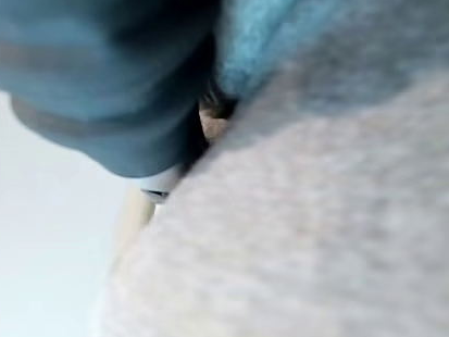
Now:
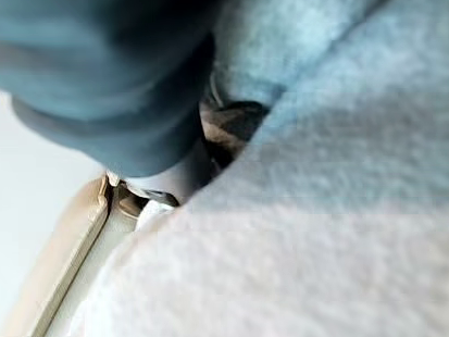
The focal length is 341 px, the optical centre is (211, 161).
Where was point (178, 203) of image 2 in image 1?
on the gripper
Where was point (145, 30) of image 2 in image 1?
on the gripper
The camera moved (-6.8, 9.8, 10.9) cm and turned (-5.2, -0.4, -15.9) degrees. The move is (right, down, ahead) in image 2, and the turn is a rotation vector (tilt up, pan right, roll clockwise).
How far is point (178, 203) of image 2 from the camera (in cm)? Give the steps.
In image 1: it moves with the camera, so can't triangulate
Depth by eye: about 9.6 cm
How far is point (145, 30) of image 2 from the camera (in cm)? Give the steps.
In image 1: it moves with the camera, so can't triangulate
Depth by eye: about 5.0 cm
